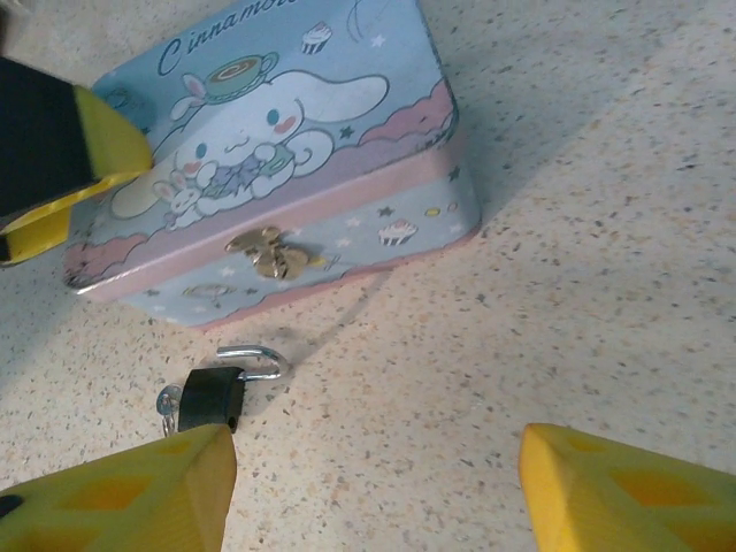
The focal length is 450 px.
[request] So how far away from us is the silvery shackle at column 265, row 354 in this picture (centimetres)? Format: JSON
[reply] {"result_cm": 20.5}
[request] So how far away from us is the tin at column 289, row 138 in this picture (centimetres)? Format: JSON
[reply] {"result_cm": 17.0}
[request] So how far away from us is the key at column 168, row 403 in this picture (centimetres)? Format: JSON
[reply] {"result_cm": 22.8}
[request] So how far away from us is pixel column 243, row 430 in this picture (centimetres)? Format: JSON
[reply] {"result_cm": 21.6}
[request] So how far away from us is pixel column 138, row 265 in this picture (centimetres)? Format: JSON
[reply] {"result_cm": 17.2}
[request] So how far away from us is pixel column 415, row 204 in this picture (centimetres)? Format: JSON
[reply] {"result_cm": 17.2}
